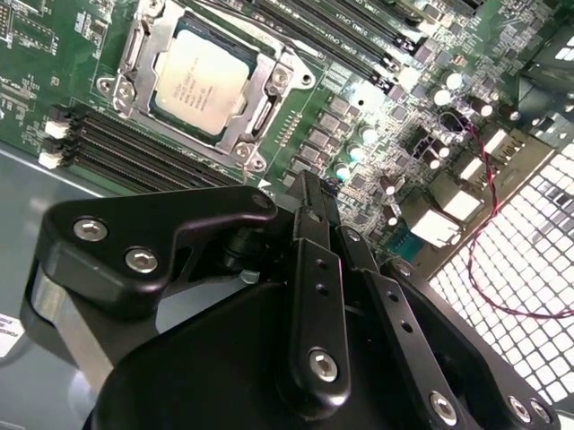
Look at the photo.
range pixel (226, 408) to pixel (259, 296) (cm):
2.9
depth of pixel (197, 71) (cm):
17.9
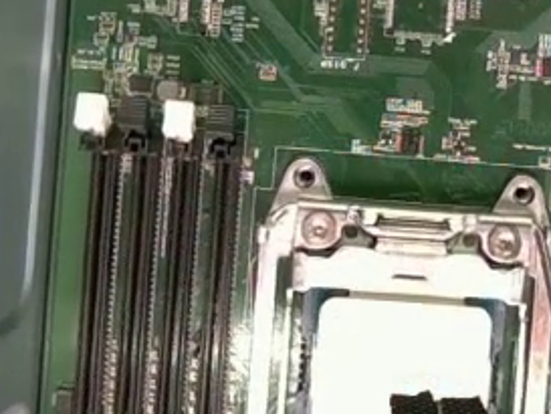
range the motherboard at pixel (350, 77) to the lowered cpu cover at pixel (400, 229) (cm):
4.0
depth of the motherboard at pixel (350, 77) (cm):
20.0
